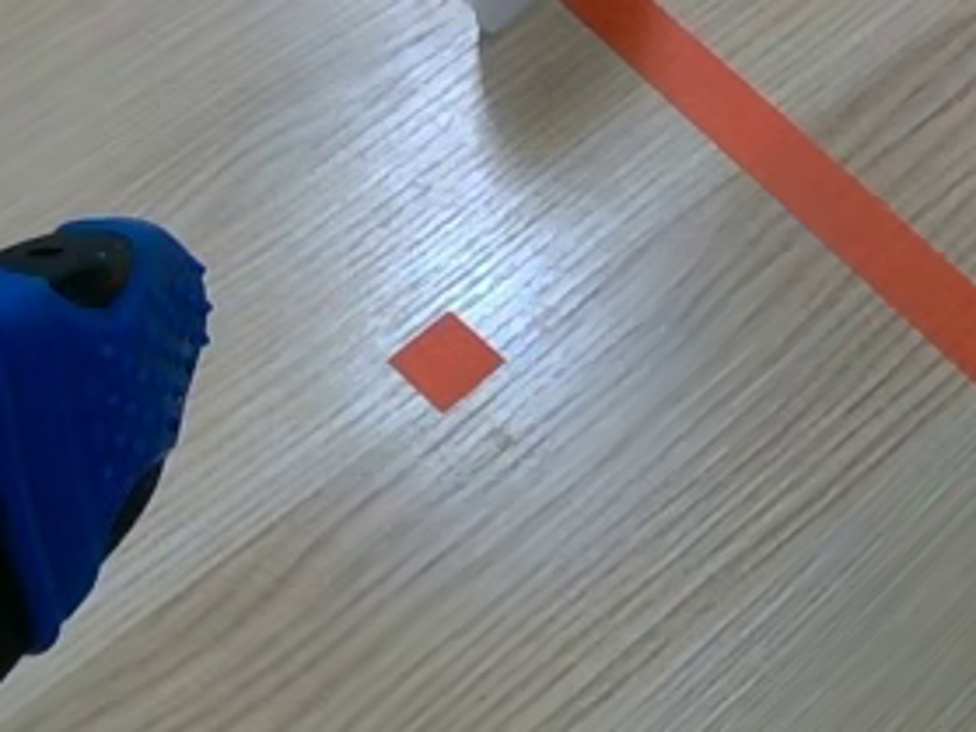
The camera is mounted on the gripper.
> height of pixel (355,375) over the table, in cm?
0.0
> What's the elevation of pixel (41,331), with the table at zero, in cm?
21.9
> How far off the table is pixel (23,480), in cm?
21.4
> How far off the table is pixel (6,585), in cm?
20.8
